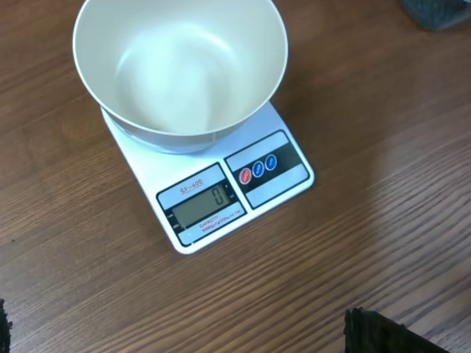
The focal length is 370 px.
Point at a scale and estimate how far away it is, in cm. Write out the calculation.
Location: (215, 186)
Opposite edges: (142, 186), (277, 114)
Size in the image = √((277 - 142)² + (186 - 114)²) = 153 px
Actual size ≈ 14.9 cm
Distance = focal length · actual size / size in the image = 370 · 14.9 / 153 = 36.0 cm
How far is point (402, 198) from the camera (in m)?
0.363
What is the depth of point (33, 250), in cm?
33.2
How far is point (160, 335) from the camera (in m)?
0.318
